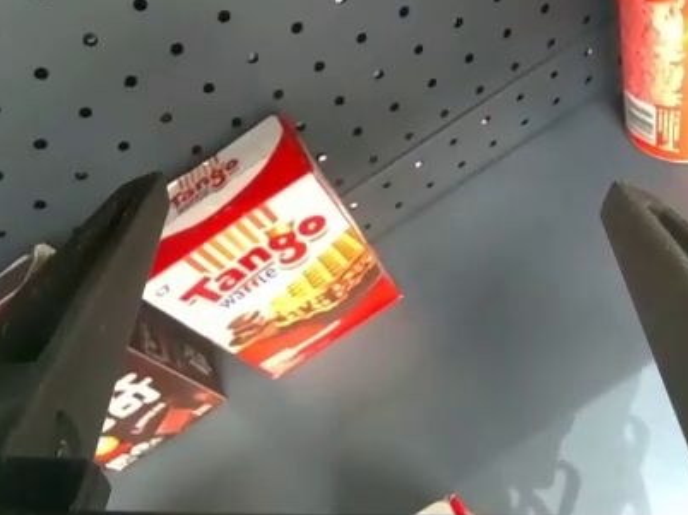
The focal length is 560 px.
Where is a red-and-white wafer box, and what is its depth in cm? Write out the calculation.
Location: (269, 279)
Opposite edges: (172, 315), (340, 203)
Apparent size = sqrt((340 - 172)^2 + (315 - 203)^2) = 202 px
Physical size ≈ 9.8 cm
Depth = focal length * physical size / apparent size = 560 * 9.8 / 202 = 27.2 cm
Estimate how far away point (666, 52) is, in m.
0.266
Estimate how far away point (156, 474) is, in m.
0.353
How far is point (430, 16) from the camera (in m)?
0.281
